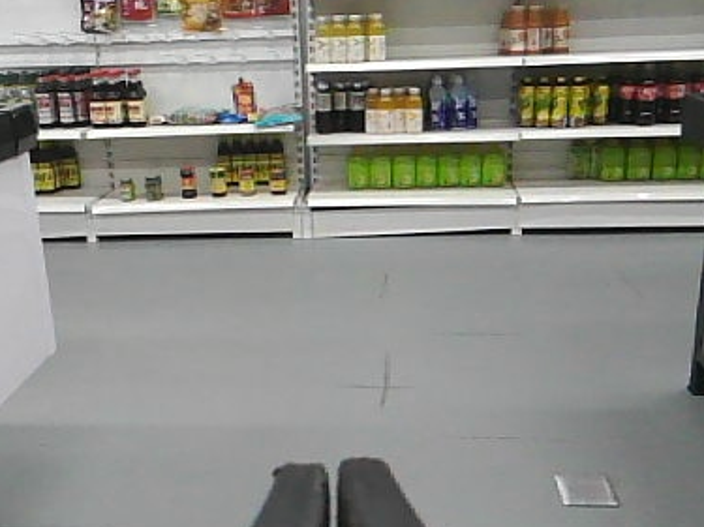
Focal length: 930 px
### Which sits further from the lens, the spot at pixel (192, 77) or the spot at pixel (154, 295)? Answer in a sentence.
The spot at pixel (192, 77) is more distant.

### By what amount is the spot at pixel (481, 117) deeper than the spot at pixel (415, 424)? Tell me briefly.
Roughly 1.93 meters.

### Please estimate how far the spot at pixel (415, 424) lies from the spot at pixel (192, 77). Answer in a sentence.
The distance is about 2.50 meters.

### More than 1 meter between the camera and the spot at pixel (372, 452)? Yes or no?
Yes.

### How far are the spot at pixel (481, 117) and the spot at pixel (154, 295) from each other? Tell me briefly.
approx 1.74 meters

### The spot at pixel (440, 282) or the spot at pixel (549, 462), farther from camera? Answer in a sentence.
My answer is the spot at pixel (440, 282).

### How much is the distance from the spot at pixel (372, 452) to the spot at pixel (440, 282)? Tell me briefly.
roughly 1.31 meters

